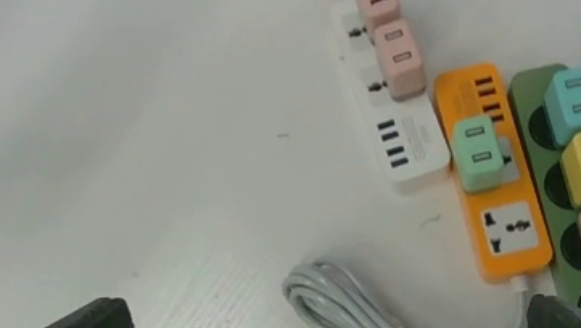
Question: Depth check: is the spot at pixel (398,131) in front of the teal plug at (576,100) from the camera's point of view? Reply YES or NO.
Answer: NO

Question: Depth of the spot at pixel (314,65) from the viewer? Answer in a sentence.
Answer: The distance between the lens and the spot at pixel (314,65) is 57.8 cm.

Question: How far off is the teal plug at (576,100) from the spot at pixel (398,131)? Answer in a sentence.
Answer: The estimated distance from the teal plug at (576,100) to the spot at pixel (398,131) is 12.6 cm.

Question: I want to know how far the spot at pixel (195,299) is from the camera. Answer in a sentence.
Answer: Looking through the camera, the spot at pixel (195,299) is about 53.0 cm away.

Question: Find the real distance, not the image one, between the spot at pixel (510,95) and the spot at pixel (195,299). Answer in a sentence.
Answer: The distance separating the spot at pixel (510,95) and the spot at pixel (195,299) is roughly 28.1 cm.

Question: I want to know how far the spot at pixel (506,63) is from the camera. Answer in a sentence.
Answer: The spot at pixel (506,63) has a depth from the camera of 54.4 cm.

